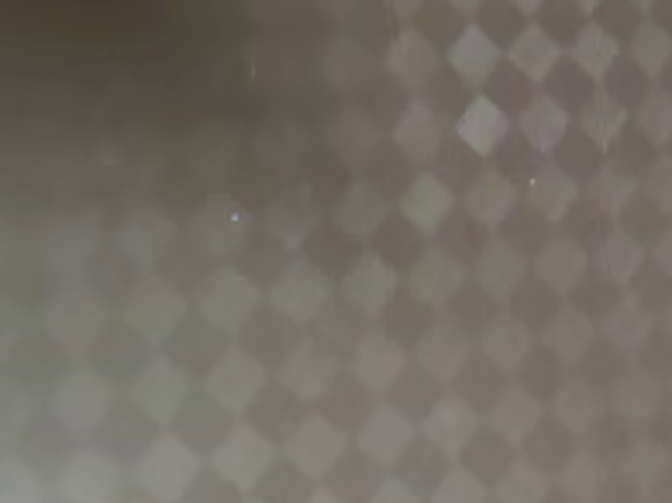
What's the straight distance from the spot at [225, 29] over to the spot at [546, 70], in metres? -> about 0.086 metres
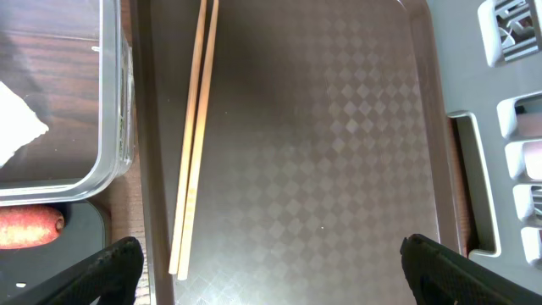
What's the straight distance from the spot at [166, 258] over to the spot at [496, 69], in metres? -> about 0.351 metres
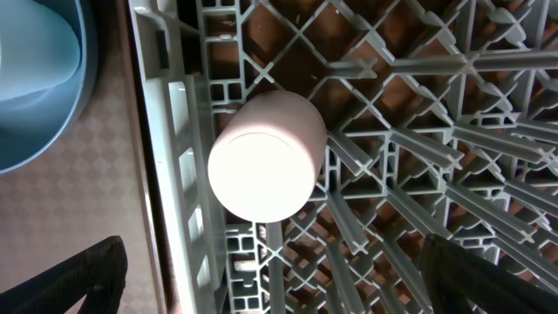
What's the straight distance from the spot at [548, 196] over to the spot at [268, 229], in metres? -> about 0.217 metres
